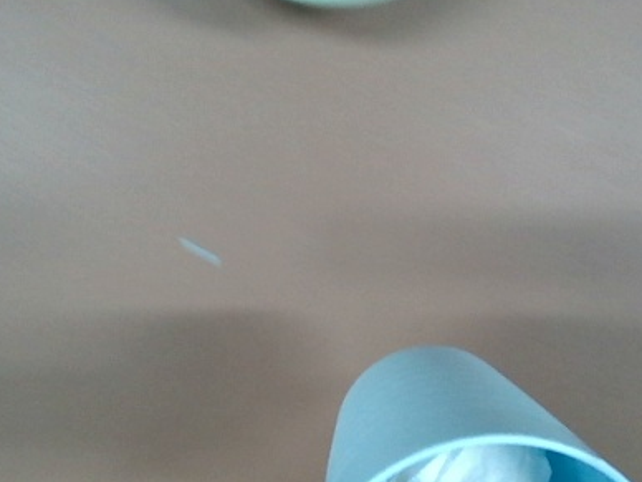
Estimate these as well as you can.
Which lies at the greater depth: the spot at [379, 418] or the spot at [81, 350]? Return JSON.
Answer:
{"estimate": "spot at [81, 350]"}
Along the viewing direction, how far away is the spot at [325, 348], in centimeters? Return JSON.
Answer:
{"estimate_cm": 30.4}
Tell me how far into the scene the spot at [93, 237] sits, measured from the camera. Answer in centimeters. Return JSON.
Answer:
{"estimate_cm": 29.4}
So how far is the spot at [325, 348] from the spot at [93, 237], in centimeters? Return JSON.
Answer:
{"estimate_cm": 11.6}
How far is the spot at [536, 184] from where the picture was taken, in centimeters? Return JSON.
Answer:
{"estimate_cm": 30.2}
distance camera the spot at [98, 55]
Answer in centimeters. Return JSON.
Answer:
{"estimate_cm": 28.7}
